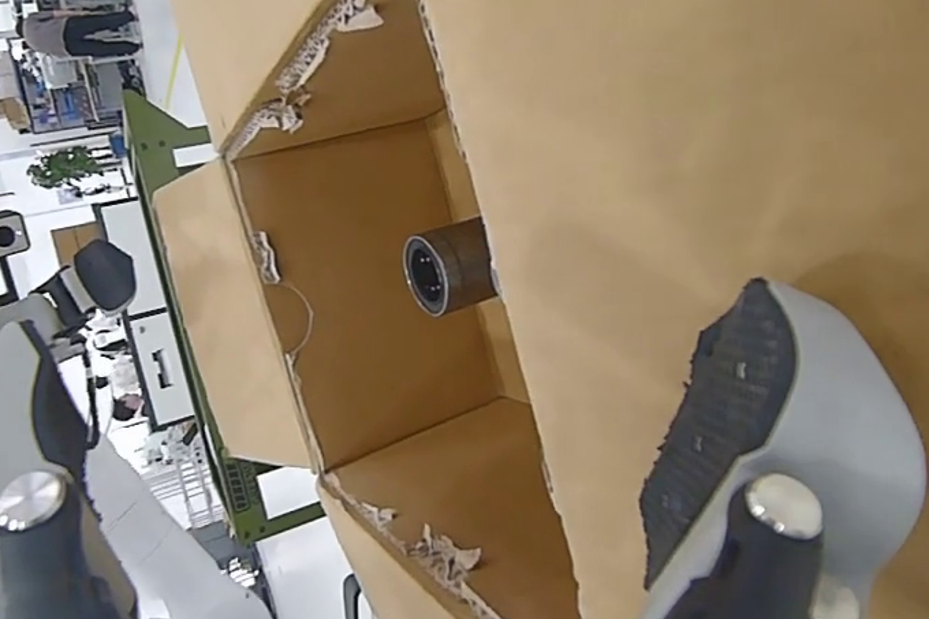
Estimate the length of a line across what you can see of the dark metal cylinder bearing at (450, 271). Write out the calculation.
True size ≈ 4.9 cm
Edge pixels: (438, 228), (461, 308)
Size in the image = sqrt((461 - 438)^2 + (308 - 228)^2) = 83 px
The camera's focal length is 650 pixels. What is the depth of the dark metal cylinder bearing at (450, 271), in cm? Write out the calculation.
Depth = focal length * true size / size in the image = 650 * 4.9 / 83 = 38.4 cm
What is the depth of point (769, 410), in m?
0.08
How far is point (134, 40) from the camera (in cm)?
470.2
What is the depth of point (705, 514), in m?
0.08
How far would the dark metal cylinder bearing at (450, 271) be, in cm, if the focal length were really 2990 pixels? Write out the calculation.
Depth = focal length * true size / size in the image = 2990 * 4.9 / 83 = 176.5 cm
